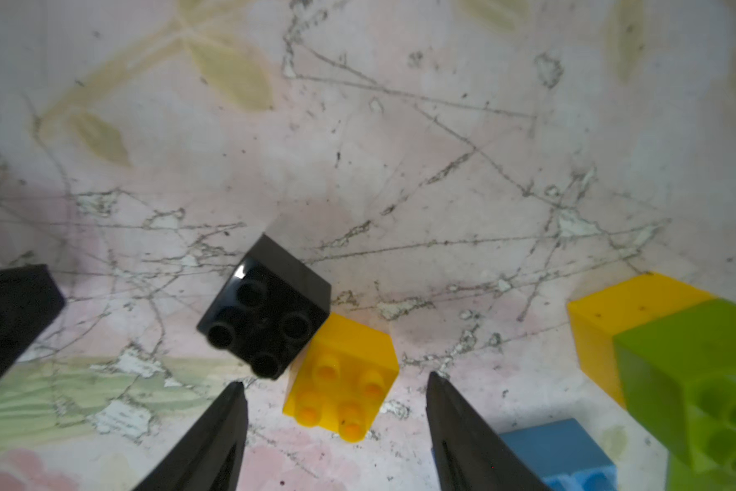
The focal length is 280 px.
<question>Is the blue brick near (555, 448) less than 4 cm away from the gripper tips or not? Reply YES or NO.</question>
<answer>NO</answer>
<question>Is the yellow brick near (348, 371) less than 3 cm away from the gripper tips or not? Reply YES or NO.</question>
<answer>YES</answer>
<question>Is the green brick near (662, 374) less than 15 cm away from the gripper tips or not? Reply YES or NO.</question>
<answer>YES</answer>
